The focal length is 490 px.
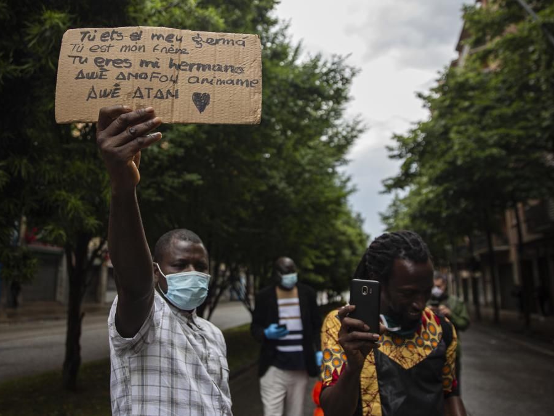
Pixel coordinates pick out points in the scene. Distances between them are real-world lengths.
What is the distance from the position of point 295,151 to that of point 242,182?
8.13 feet

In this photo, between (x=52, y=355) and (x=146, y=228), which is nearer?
(x=146, y=228)

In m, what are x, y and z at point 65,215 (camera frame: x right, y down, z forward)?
(-1.85, 0.06, 4.35)

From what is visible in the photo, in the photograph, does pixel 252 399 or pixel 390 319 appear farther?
pixel 252 399

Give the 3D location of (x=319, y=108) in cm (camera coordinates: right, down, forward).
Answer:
(82, -192, 957)

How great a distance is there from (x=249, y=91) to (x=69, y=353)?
23.1ft

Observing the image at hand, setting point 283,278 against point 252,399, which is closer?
point 283,278

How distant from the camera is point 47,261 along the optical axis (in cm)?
3038

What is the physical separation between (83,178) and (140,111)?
3.51m

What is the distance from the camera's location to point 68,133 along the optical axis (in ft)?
18.2

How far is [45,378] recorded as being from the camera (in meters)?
8.65

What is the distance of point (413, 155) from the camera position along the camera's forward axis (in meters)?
18.9

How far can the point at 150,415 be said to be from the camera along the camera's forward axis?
1895 millimetres

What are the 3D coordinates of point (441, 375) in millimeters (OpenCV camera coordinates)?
(732, 742, 2192)

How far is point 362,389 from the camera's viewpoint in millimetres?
2053

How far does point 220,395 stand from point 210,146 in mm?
5777

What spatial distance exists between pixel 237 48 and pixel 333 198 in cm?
1044

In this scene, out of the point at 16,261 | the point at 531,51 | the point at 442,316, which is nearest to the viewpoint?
the point at 442,316

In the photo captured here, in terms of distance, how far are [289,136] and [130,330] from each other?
782 centimetres

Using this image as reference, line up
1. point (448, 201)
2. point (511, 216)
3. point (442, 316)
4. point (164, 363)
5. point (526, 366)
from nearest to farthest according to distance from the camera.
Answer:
point (164, 363) → point (442, 316) → point (526, 366) → point (448, 201) → point (511, 216)

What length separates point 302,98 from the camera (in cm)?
903

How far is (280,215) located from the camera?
1146 cm

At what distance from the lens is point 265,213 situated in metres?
11.4
